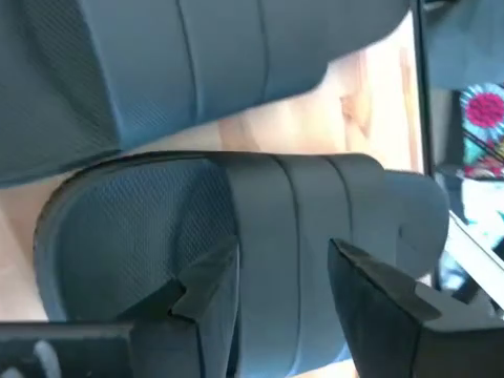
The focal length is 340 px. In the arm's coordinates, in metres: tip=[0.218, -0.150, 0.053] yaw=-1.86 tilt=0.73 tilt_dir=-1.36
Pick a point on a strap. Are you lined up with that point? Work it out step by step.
Strap: at (261, 242)
Spot straight below the gripper: (263, 246)
Error right in the picture ≈ 0.000 m
Error up in the picture ≈ 0.001 m
Picture right, in the arm's axes = (cos(yaw), sin(yaw)) = (cos(-1.86), sin(-1.86)) = (-0.285, -0.958)
Picture up, in the arm's axes = (-sin(yaw), cos(yaw)) = (0.958, -0.285)
Move = error right × picture right + error up × picture up = 0.000 × (-0.285, -0.958) + 0.001 × (0.958, -0.285) = (0.001, 0.000) m
Target = tip + move = (0.218, -0.150) + (0.001, 0.000) = (0.219, -0.150) m
Length of the move = √(0.001² + 0.000²) = 0.001 m
Lined up (within 0.02 m)? 0.001 < 0.02, so yes
